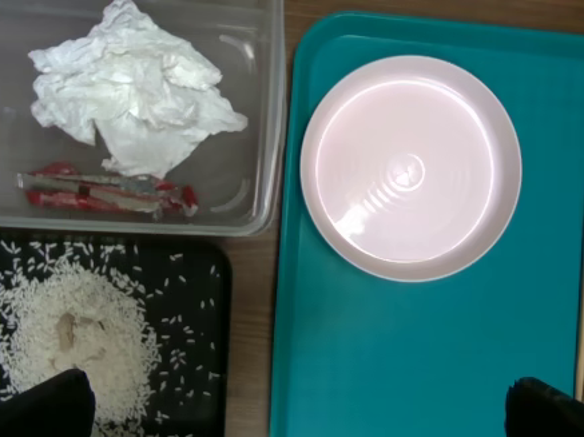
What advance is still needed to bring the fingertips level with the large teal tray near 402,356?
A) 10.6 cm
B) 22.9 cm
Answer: B)
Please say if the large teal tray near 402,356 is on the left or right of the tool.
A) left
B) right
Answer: B)
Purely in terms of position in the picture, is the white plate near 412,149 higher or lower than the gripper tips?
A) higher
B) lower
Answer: A)
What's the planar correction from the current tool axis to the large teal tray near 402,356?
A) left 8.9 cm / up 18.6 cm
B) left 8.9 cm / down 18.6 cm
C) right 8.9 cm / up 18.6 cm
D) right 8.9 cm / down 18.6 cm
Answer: D)
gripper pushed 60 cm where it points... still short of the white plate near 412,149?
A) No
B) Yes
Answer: A)
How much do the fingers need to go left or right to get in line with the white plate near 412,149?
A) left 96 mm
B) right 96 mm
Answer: B)
